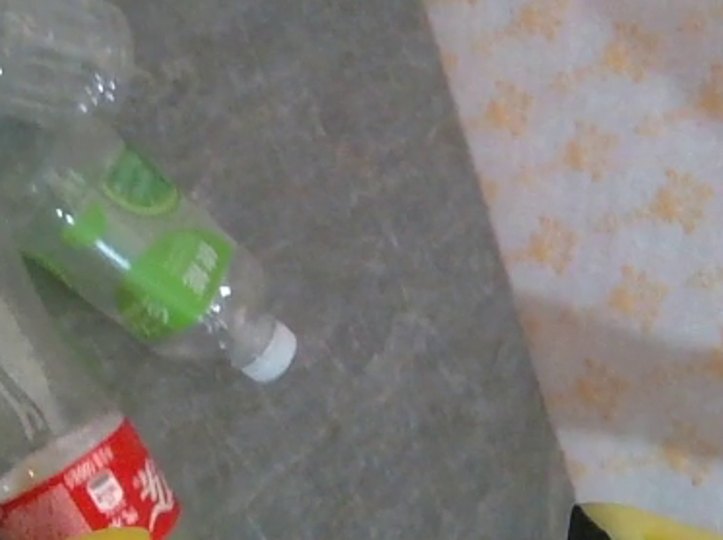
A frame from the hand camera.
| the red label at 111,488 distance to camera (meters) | 0.279 |
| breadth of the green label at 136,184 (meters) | 0.032 |
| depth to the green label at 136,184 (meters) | 0.335 |
